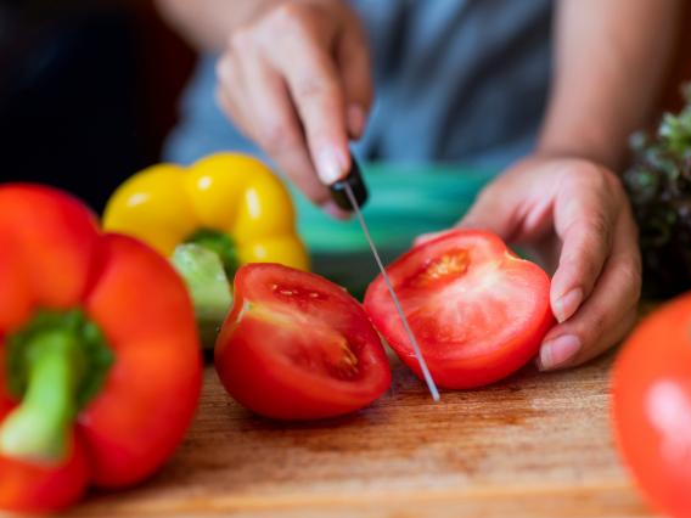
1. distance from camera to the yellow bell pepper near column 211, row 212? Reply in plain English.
The camera is 0.609 m from the yellow bell pepper near column 211, row 212.
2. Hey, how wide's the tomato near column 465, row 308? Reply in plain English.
My estimate is 0.070 m.
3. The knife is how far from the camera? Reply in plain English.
0.566 m, roughly.
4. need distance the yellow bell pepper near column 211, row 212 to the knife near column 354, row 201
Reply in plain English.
Looks like 0.078 m.
